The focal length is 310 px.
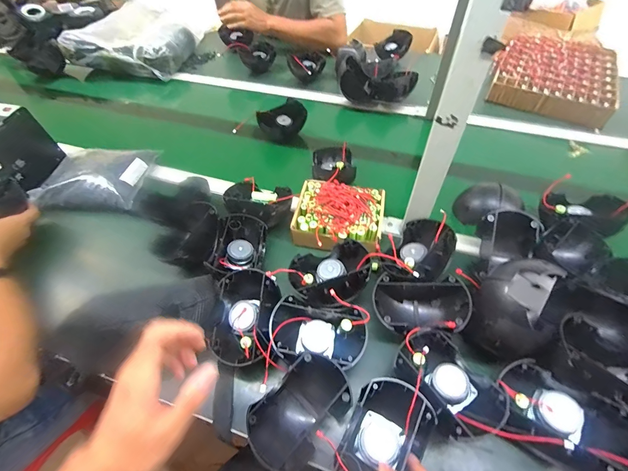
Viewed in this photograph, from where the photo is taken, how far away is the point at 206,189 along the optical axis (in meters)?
0.622

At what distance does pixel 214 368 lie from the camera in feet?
0.958

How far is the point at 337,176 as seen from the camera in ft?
2.074

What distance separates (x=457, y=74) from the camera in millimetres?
369

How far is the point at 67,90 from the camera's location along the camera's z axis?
3.779ft

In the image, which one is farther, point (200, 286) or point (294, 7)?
point (294, 7)

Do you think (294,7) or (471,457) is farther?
(294,7)

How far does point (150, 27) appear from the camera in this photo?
118.1 centimetres

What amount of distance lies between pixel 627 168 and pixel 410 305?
906 mm

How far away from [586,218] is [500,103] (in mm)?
499

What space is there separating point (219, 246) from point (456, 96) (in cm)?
42.5

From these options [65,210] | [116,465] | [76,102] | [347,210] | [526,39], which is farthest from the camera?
[76,102]

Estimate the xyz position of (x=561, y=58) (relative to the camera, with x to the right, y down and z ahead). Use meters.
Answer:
(0.770, -0.553, 0.967)

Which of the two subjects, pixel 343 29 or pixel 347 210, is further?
pixel 343 29

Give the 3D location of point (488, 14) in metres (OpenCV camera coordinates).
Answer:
(0.179, -0.226, 0.318)

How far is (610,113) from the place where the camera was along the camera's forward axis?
2.601 ft

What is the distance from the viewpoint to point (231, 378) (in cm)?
46.0

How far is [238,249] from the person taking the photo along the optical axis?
21.33 inches

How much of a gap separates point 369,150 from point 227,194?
36.4 cm

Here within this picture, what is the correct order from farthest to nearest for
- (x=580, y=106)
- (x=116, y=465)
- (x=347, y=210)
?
1. (x=580, y=106)
2. (x=347, y=210)
3. (x=116, y=465)

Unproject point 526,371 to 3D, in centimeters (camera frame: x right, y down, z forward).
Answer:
(27.7, 17.8, 40.6)

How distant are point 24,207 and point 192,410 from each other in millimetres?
633

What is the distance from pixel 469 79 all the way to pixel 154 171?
2.362ft
